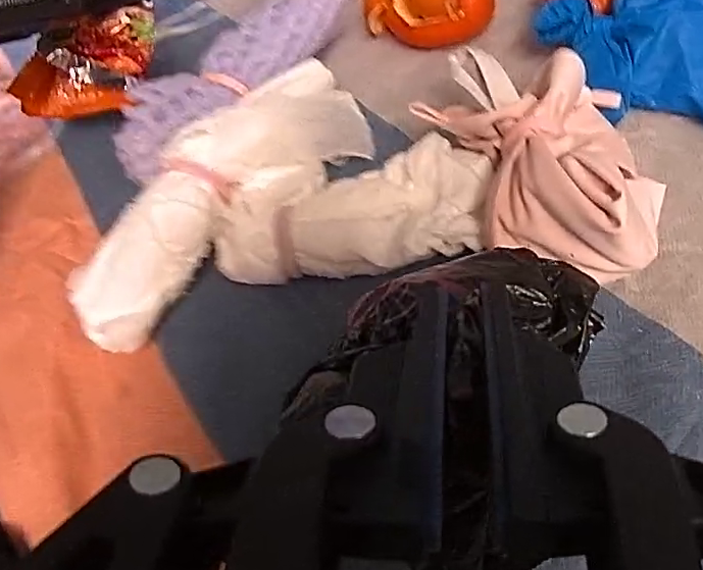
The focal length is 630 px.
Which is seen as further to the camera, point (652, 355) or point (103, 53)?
point (103, 53)

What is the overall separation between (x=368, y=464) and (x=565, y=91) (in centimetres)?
15.1

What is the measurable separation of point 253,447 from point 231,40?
18.6cm

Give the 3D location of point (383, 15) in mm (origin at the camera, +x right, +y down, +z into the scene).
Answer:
(13, -131, 286)

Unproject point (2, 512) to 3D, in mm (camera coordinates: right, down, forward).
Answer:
(-135, 94, 204)

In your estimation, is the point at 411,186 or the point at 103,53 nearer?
the point at 411,186

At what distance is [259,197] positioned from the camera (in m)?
0.224

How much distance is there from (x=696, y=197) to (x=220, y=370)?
17.9cm

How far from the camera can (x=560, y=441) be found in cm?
7.8

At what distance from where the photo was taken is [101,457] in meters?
0.208

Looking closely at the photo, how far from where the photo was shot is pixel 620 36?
21.0 cm

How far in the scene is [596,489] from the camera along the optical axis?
0.235 feet

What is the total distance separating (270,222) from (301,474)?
15.1 cm

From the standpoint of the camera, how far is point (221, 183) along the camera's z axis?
0.222 meters

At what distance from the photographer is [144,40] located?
27.1 centimetres

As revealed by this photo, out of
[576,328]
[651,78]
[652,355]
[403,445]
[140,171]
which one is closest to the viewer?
[403,445]

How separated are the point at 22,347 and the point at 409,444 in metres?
0.211

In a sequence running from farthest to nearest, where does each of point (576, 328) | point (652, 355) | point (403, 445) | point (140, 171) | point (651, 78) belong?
point (140, 171) → point (651, 78) → point (652, 355) → point (576, 328) → point (403, 445)

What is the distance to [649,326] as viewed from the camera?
0.181 m

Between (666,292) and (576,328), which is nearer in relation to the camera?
(576,328)

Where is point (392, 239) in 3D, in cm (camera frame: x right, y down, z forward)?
(1.3, -1.5, 20.7)

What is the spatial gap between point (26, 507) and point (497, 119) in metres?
0.219

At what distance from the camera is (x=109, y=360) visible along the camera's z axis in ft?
0.756
